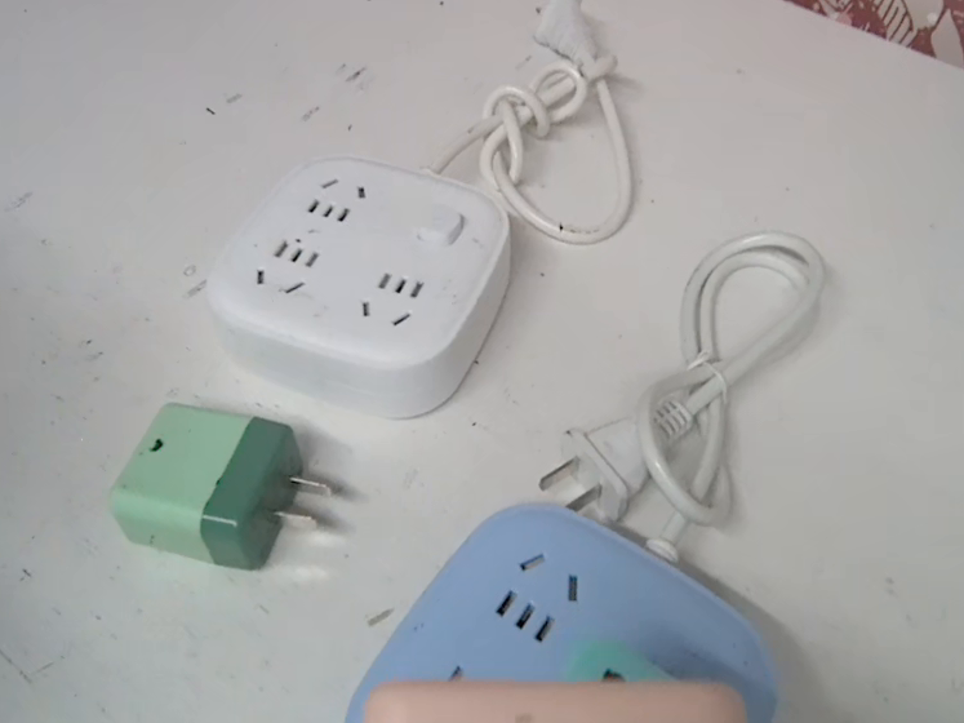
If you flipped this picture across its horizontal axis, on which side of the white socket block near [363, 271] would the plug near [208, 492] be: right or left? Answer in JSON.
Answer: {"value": "left"}
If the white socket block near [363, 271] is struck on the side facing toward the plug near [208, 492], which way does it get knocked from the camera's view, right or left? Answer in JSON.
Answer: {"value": "right"}
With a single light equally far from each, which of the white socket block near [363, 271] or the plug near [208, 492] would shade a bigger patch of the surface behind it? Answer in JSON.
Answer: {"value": "the white socket block"}
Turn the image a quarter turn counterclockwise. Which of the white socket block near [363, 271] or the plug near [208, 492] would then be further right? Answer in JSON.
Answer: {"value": "the plug"}
